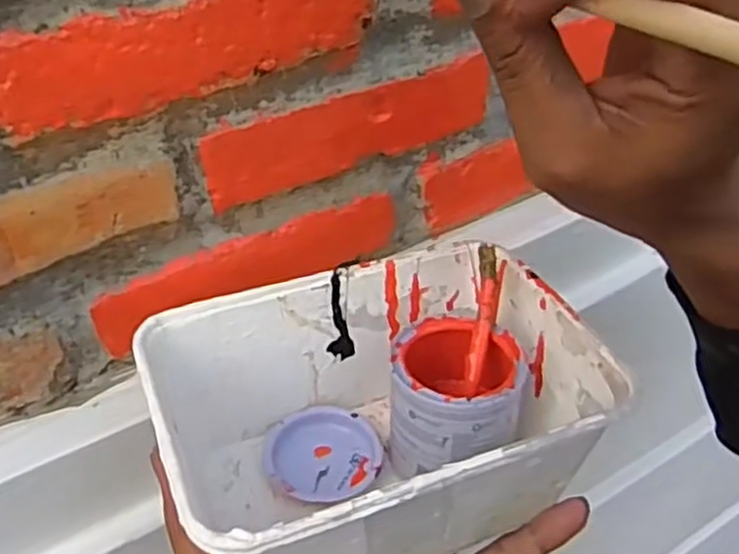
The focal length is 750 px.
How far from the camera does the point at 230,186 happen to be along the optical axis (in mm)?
346

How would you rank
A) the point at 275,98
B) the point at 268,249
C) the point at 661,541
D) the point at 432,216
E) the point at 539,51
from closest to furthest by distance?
the point at 539,51 → the point at 275,98 → the point at 268,249 → the point at 432,216 → the point at 661,541

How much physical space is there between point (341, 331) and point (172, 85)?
0.130 m

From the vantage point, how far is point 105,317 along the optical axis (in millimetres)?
343

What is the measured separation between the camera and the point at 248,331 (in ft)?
1.072

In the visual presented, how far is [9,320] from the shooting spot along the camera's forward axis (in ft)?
1.063

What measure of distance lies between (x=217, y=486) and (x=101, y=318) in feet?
0.304

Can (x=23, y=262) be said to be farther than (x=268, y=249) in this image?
No

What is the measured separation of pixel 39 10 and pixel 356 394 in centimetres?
21.3

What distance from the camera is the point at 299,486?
0.326m

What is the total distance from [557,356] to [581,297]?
20.6cm

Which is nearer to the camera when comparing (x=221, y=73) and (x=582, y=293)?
(x=221, y=73)

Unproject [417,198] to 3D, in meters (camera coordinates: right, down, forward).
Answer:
(0.026, -0.043, 0.411)

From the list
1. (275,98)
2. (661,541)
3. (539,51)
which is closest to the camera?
(539,51)

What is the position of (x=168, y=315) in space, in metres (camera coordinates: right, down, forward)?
(-0.083, 0.016, 0.310)

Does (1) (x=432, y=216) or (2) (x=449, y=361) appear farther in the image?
(1) (x=432, y=216)

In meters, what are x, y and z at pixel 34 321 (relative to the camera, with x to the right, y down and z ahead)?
(-0.147, 0.019, 0.329)

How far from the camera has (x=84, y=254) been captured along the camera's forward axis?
328mm

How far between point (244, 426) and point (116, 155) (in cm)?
13.4

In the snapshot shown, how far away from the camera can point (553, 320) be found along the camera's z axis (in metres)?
0.324

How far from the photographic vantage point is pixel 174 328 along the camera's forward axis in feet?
1.012

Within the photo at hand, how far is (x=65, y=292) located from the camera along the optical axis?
1.093 feet
